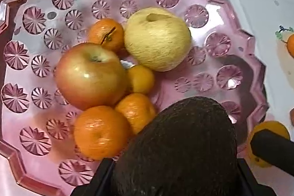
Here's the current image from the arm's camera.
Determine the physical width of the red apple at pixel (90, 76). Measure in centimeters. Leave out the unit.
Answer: 6.0
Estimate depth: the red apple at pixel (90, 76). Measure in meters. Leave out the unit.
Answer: 0.193
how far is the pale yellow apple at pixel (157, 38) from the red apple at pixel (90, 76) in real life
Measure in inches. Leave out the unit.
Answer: 2.8
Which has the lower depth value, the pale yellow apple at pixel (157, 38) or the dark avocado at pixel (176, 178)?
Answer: dark avocado
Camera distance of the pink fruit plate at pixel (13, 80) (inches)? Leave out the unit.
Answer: 7.3
